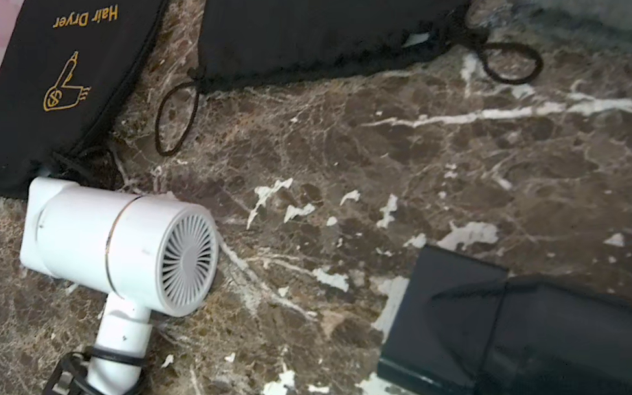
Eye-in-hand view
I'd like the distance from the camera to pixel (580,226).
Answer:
252 millimetres
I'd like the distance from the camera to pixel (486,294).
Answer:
204 millimetres
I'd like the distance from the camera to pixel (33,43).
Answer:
430 millimetres
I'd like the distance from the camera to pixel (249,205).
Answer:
304 millimetres
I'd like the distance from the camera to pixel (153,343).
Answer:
285 millimetres
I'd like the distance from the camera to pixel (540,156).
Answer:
269 millimetres
